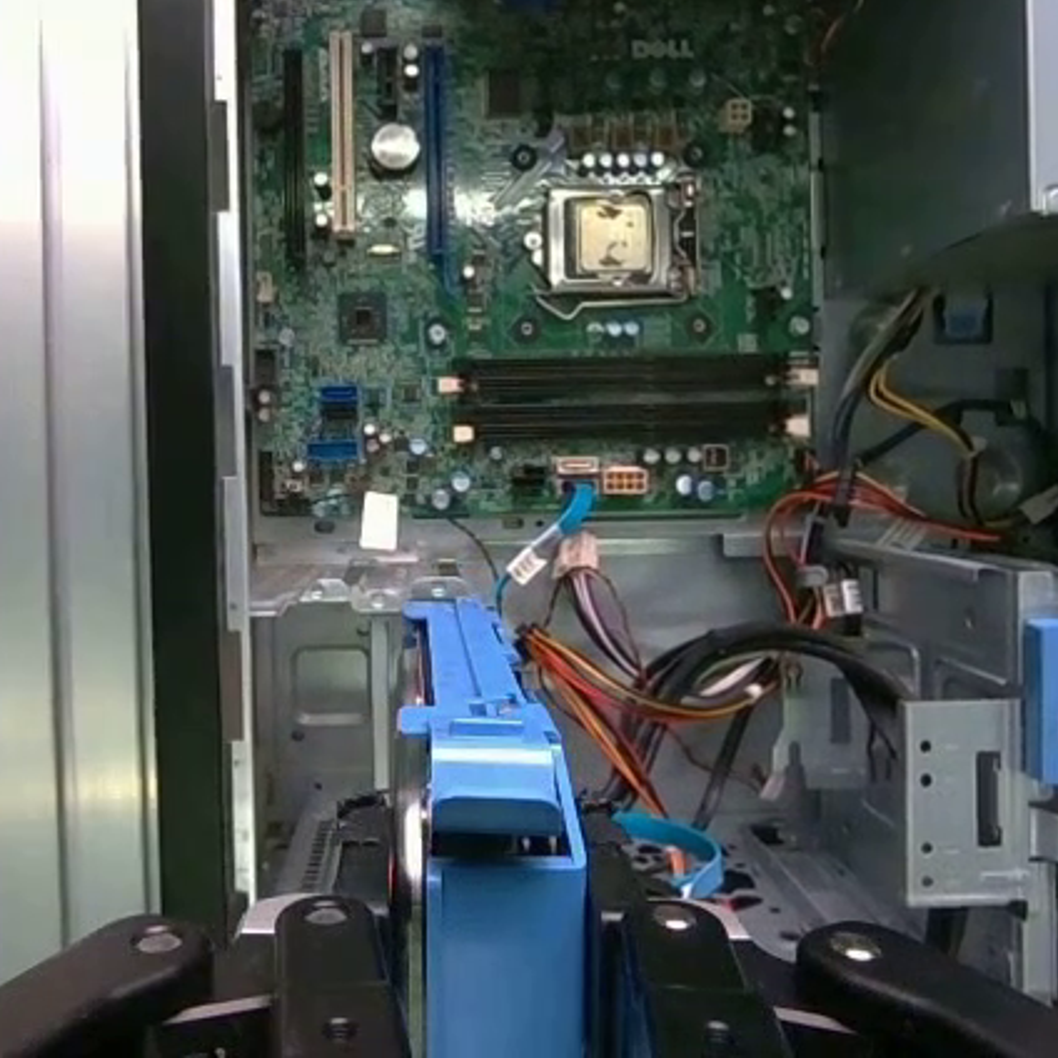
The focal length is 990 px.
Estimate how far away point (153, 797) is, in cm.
45.8
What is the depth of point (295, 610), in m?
0.454
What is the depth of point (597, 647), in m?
0.413
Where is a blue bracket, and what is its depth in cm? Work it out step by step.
Location: (505, 864)
Edges: (430, 835), (577, 821)
Span in the image = sqrt((577 - 430)**2 + (835 - 821)**2) = 148 px
Physical span ~ 2.0 cm
Distance from the camera = focal length * physical span / span in the image = 990 * 2.0 / 148 = 13.4 cm
